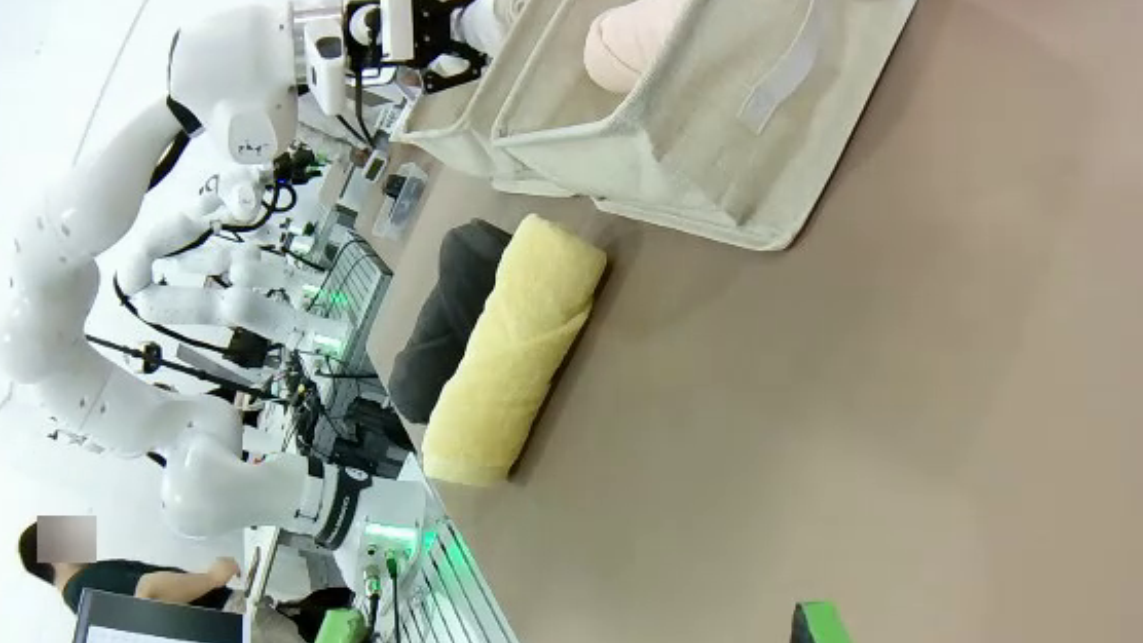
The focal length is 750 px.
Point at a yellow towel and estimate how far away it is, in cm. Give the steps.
Location: (537, 309)
Edges: (457, 481), (568, 234)
Size in pixels = √((568 − 457)² + (481 − 234)²) = 271 px
Actual size ≈ 21.1 cm
Depth = focal length × actual size ÷ size in pixels = 750 × 21.1 ÷ 271 = 58.4 cm
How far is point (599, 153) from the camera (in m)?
0.411
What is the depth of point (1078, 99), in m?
0.273
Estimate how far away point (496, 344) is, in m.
0.567
